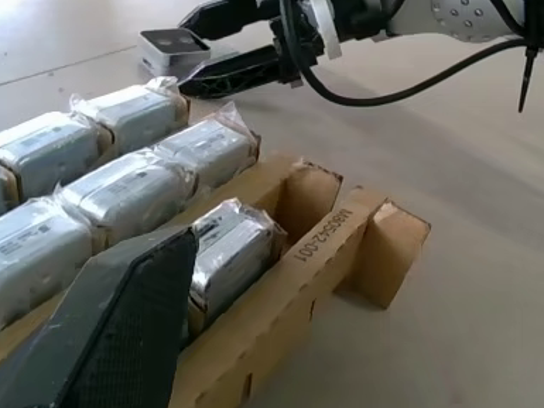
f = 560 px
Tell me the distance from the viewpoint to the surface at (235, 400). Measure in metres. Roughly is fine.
roughly 0.18 metres
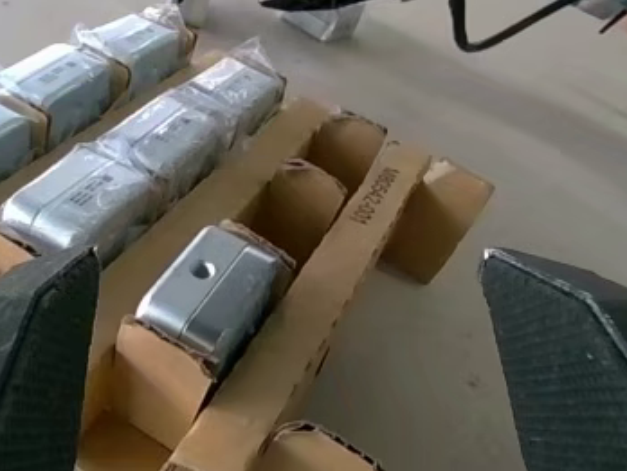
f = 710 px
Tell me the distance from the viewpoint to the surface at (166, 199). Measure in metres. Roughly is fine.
roughly 0.21 metres
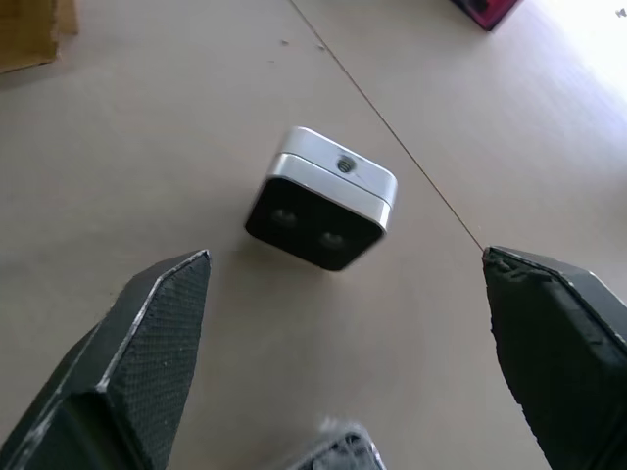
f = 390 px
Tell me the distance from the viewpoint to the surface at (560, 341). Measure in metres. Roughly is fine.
roughly 0.07 metres
